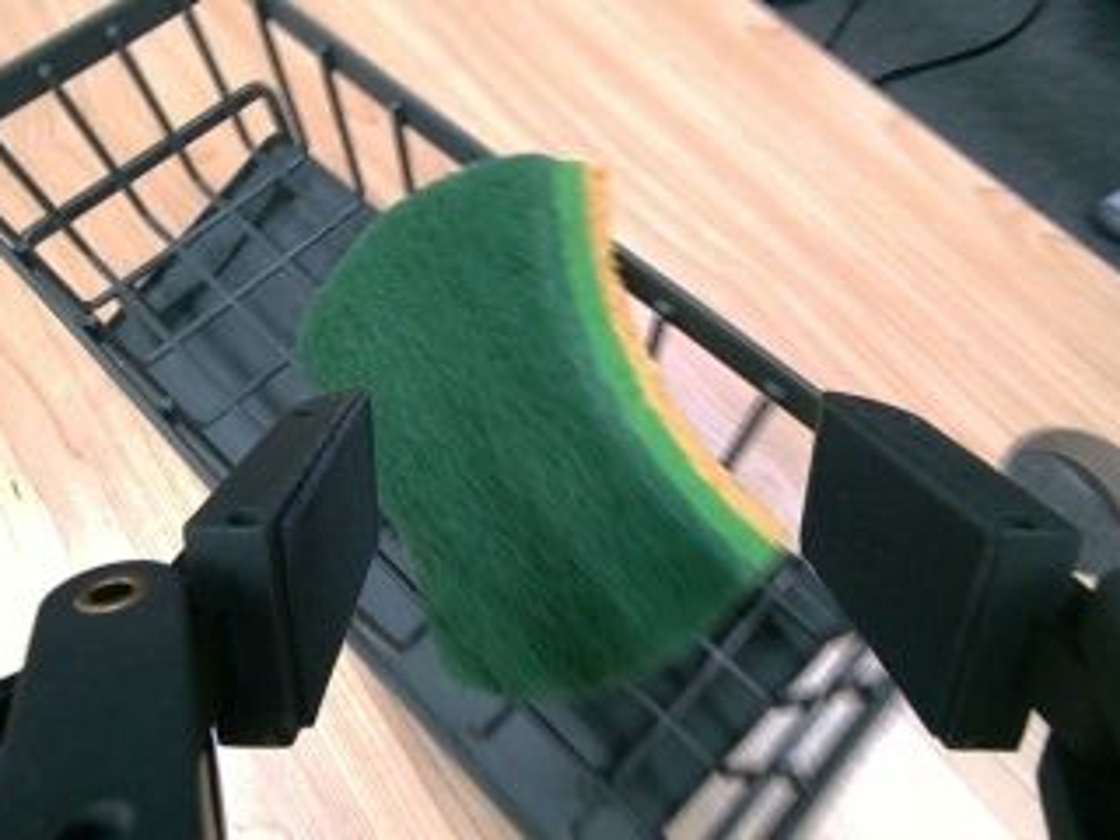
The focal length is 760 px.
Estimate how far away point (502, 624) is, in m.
0.149
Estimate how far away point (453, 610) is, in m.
0.156
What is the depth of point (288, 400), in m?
0.233
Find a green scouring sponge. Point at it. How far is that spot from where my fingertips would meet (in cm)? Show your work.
Where the fingertips would meet: at (590, 463), depth ≈ 11.2 cm
Green scouring sponge: at (589, 540), depth ≈ 13.6 cm
Forward = object depth - fingertip depth = 13.6 - 11.2 = 2.4 cm
Right of the fingertips ≈ 0.2 cm
Down from the fingertips ≈ 1.5 cm
Straight-line distance = sqrt(forward^2 + right^2 + down^2) = sqrt(2.4^2 + 0.2^2 + 1.5^2) = 2.8 cm
